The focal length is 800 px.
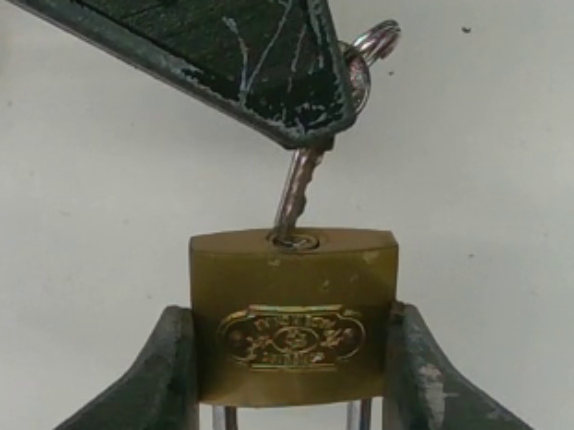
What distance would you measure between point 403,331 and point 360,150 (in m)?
0.248

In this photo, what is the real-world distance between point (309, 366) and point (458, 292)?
0.266m

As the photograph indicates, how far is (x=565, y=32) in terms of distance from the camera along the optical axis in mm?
319

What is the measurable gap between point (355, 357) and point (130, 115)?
316 millimetres

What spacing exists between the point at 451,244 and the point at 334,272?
0.233 m

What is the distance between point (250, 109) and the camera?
12.7 centimetres

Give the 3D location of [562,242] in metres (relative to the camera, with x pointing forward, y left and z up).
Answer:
(0.337, -0.117, -0.012)

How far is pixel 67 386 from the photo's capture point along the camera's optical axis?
1.614ft

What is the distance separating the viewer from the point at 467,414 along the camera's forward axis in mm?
90

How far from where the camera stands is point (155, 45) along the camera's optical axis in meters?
0.119

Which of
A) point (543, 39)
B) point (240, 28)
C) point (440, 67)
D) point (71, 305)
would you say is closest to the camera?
point (240, 28)

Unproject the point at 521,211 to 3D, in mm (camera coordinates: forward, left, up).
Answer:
(343, -102, 2)

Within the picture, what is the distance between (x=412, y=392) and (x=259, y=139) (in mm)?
298

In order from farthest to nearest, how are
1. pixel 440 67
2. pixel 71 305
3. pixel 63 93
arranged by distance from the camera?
pixel 71 305, pixel 63 93, pixel 440 67

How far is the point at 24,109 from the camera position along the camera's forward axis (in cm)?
46.3

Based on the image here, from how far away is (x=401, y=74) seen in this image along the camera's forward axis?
354 mm

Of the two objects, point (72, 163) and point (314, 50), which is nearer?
point (314, 50)

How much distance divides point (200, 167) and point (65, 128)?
0.091 metres

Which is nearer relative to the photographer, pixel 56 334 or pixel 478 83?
pixel 478 83

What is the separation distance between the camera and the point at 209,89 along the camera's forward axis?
4.88 inches

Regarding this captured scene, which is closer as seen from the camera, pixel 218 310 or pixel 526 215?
pixel 218 310

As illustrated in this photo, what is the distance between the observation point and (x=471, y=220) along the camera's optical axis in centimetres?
35.3

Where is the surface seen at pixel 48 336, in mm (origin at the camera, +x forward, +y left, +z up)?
(492, 145, -74)
